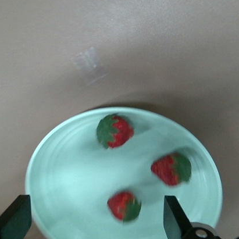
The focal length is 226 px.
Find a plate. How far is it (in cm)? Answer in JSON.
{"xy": [64, 165], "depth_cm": 24.2}
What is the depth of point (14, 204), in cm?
13.5
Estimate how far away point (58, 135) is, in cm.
21.9
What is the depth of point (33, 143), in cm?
24.8
